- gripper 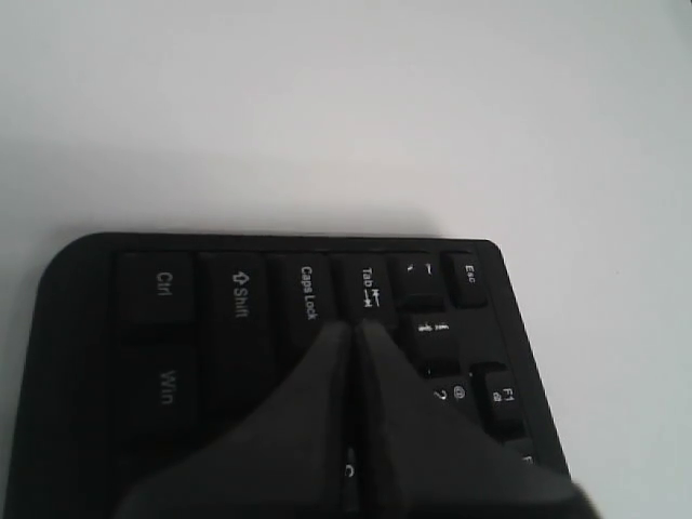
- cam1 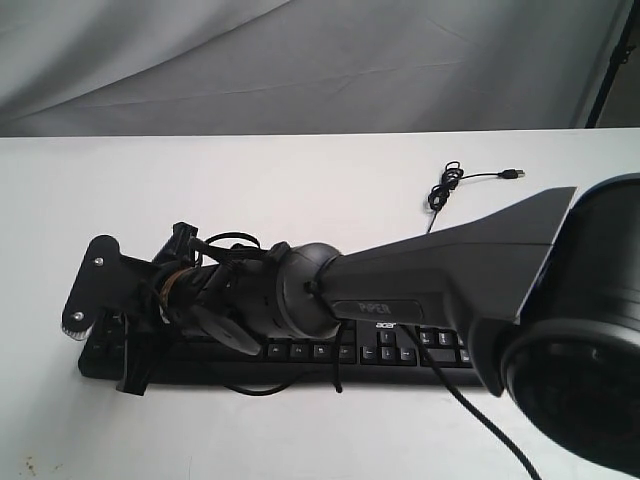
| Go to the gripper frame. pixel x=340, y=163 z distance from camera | 8 inches |
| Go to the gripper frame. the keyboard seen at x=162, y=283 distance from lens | 5 inches |
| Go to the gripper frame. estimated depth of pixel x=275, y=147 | 7 inches |
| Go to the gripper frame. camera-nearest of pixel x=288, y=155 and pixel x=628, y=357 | pixel x=288, y=155 |
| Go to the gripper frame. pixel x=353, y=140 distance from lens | 8 inches |
